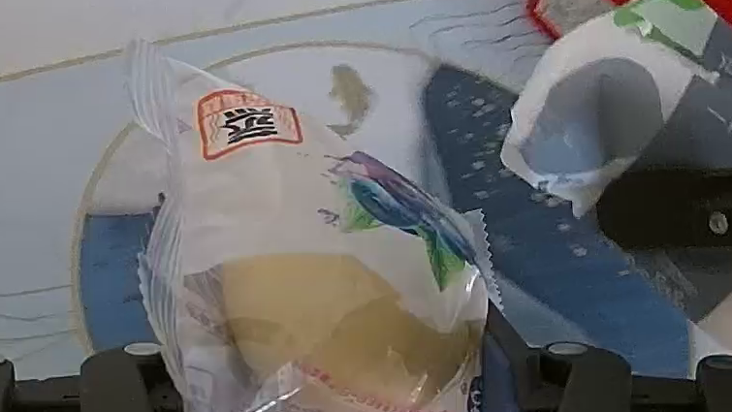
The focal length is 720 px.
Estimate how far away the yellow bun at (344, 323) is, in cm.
11.4
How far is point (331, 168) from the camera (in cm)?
12.3
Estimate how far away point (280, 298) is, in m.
0.108
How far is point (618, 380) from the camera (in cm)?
8.9
